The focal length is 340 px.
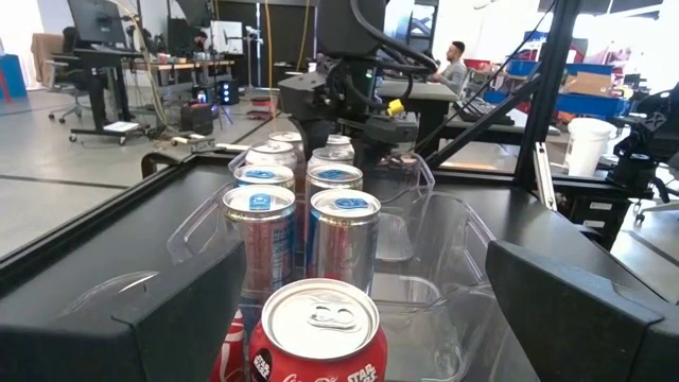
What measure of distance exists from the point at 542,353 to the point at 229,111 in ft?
17.98

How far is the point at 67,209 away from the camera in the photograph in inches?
99.61

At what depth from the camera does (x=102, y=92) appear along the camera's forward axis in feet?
13.69

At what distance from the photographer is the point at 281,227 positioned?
0.24 metres

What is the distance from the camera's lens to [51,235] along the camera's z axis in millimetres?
420

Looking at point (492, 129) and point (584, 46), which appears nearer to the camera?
point (492, 129)

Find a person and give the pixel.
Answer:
(455, 58)

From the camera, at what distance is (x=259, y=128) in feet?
15.23

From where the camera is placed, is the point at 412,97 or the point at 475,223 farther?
the point at 412,97

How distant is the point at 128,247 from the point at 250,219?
29.4 centimetres

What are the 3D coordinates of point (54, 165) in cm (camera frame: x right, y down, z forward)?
(-284.4, -29.5, 335.9)

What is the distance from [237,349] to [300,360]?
40mm

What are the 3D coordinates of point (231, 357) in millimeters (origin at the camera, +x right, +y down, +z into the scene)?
(-50, 73, 155)

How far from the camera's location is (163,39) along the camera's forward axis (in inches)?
165.79

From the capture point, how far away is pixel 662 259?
2.17 meters

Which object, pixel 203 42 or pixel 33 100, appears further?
pixel 33 100

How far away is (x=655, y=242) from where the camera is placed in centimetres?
237.8

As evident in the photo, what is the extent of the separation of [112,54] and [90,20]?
0.38 m
